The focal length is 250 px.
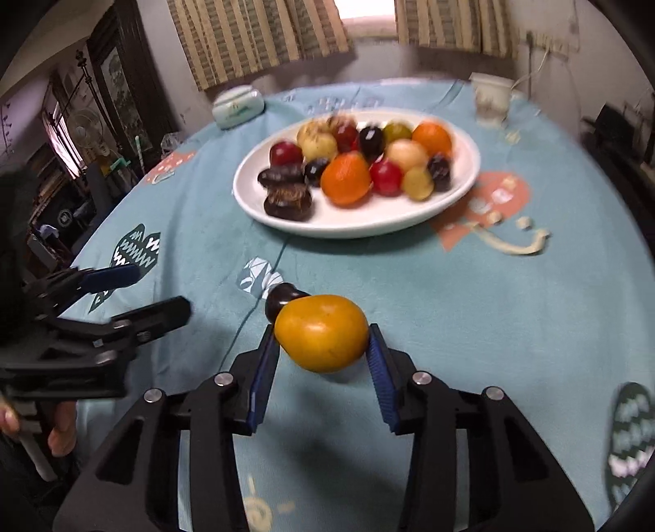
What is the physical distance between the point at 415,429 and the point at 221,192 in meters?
0.33

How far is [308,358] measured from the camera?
0.318 feet

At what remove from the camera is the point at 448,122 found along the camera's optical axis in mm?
312

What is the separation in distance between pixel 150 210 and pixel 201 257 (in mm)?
221

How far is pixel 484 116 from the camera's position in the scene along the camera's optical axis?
0.28m

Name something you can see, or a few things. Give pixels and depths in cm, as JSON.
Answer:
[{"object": "smooth yellow-orange rounded fruit", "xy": [321, 332], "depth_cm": 9.7}]

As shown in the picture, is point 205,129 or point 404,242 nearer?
point 404,242

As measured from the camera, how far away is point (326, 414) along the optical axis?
12.1cm

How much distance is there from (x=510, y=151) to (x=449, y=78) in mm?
868

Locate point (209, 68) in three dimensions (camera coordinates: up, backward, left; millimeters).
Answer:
(1046, -906, 603)

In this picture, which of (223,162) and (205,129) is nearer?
(223,162)

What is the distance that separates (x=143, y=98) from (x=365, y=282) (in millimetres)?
1795

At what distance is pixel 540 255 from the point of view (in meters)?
0.14

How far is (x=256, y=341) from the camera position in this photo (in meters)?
0.16

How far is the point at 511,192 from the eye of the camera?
0.19 meters

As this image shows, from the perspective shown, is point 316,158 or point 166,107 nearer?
point 316,158

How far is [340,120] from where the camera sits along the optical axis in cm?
28.1

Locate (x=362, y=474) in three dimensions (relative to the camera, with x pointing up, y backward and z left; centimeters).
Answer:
(-10.6, -9.5, -2.0)
